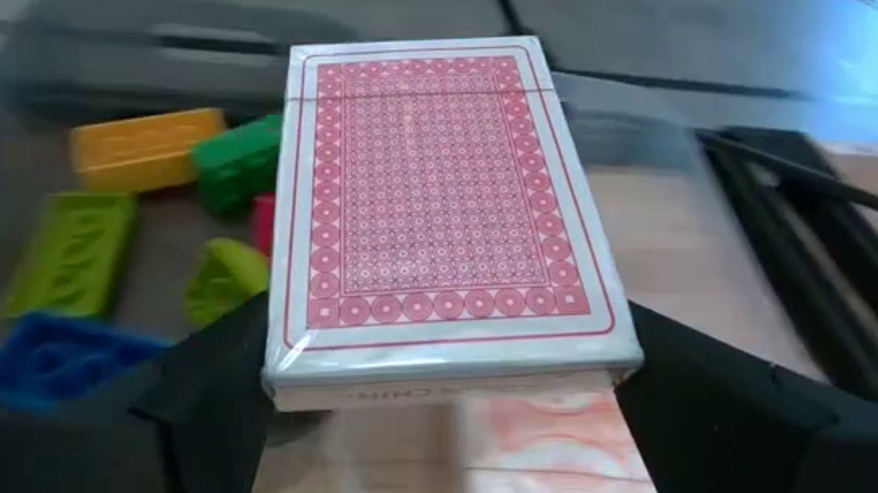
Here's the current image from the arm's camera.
will need to grip the box at (448, 286), how wide is it
(a) 6.4 centimetres
(b) 3.5 centimetres

a

Depth estimate for the box at (448, 286), please.
(a) 6.4 centimetres
(b) 9.7 centimetres

b

dist the box at (448, 286) to the green brick at (63, 280)?
(a) 6.0 centimetres
(b) 8.9 centimetres
(c) 13.1 centimetres
(d) 19.2 centimetres

d

Tell me how far into the scene the green brick at (63, 280) sits, measured from the camera.
(a) 10.8 centimetres
(b) 21.8 centimetres

b

